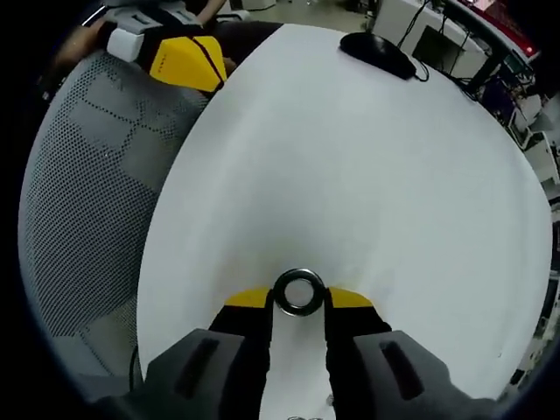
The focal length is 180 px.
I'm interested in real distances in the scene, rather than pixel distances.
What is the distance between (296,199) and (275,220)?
0.069 feet

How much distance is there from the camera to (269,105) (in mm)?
155

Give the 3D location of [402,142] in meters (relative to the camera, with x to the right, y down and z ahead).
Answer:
(0.105, -0.063, 0.144)

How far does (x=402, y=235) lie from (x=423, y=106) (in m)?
0.168

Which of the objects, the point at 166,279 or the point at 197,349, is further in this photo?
the point at 166,279

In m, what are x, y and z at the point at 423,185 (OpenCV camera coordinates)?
(0.119, -0.021, 0.135)

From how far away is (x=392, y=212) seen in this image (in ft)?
0.428

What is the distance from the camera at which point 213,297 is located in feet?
0.392

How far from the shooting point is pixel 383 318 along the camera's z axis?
11.3 cm

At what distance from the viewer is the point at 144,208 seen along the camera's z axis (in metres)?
0.148

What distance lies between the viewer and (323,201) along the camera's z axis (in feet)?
0.437

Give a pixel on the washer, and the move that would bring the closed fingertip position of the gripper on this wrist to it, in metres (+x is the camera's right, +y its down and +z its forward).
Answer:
[300,291], offset (-0.004, 0.002, -0.008)

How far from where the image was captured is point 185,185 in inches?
5.48

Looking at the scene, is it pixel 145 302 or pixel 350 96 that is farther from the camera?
pixel 350 96

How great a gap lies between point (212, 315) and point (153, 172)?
0.146 meters

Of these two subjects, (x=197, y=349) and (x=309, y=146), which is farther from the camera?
(x=309, y=146)

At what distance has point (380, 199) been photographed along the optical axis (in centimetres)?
13.3

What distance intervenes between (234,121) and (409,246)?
0.186 m
